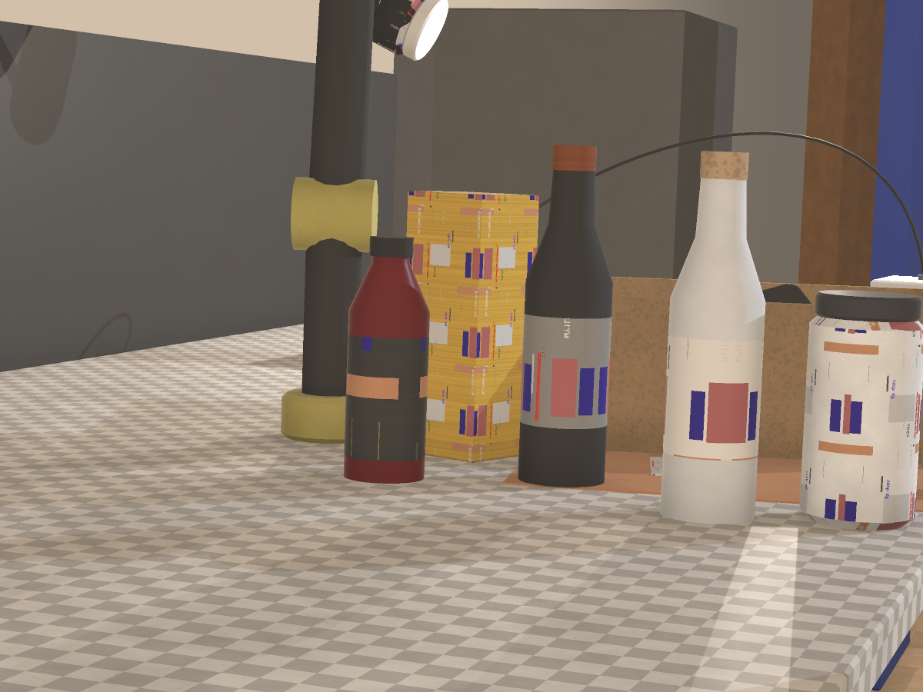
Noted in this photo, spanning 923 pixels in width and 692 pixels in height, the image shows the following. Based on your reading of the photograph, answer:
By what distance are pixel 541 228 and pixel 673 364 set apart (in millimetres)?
2614

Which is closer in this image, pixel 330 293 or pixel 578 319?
pixel 578 319

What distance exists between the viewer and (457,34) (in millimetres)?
3859

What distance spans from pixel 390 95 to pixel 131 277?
29.00 inches

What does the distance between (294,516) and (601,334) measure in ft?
0.861

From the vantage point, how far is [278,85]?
239.8 cm

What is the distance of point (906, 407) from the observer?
1209 millimetres

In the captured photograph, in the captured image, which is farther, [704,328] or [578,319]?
[578,319]

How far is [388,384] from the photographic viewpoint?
4.320 ft

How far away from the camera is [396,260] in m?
1.324

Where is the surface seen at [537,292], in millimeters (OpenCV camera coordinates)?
(51, -36, 1324)

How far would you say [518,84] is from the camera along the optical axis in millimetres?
3823

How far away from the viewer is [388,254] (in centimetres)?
132.1

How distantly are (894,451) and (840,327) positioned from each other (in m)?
0.084

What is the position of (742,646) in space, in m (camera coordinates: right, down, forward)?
(0.131, 0.140, 0.911)

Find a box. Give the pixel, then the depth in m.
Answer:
[473,316], 1.418 m

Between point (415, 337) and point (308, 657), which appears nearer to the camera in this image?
point (308, 657)

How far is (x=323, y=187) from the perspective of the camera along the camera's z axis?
1489mm
